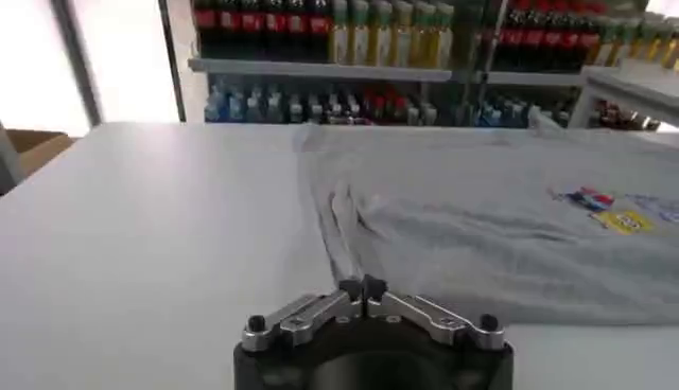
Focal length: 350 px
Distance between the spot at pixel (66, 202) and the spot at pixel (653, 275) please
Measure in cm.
~49.4 centimetres
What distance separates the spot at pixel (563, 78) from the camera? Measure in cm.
~124.4 centimetres
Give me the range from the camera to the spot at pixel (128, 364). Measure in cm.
~18.5 centimetres
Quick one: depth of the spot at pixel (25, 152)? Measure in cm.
~149.1 centimetres
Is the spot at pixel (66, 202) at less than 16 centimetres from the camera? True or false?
False
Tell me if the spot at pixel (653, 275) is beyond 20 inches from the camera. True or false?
False
